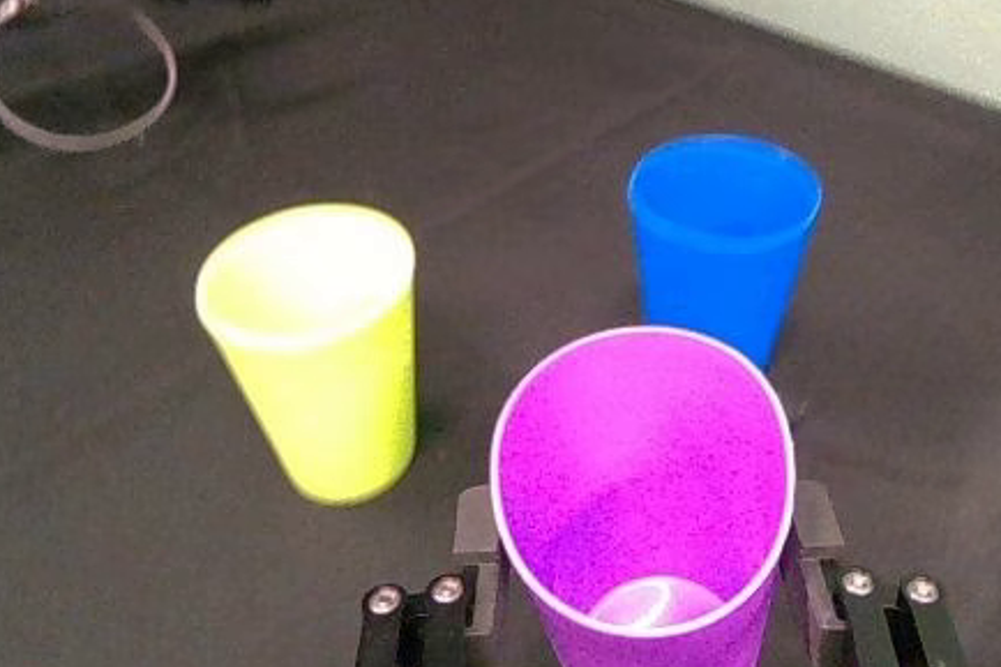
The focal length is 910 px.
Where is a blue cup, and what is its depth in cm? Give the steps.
Position in the image: (723, 206)
Edges: (630, 207), (802, 268)
Apparent size = √((802 − 630)² + (268 − 207)²) = 182 px
Actual size ≈ 6.2 cm
Distance = focal length × actual size / apparent size = 910 × 6.2 / 182 = 31.0 cm
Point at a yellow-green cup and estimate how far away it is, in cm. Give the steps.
Position in the image: (307, 287)
Edges: (305, 206), (305, 495)
Apparent size = 495 − 206 = 289 px
Actual size ≈ 9.6 cm
Distance = focal length × actual size / apparent size = 910 × 9.6 / 289 = 30.2 cm
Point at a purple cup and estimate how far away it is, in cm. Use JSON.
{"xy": [640, 453], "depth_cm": 19.2}
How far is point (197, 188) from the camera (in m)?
0.459
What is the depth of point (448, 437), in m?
0.326
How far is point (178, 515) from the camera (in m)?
0.300
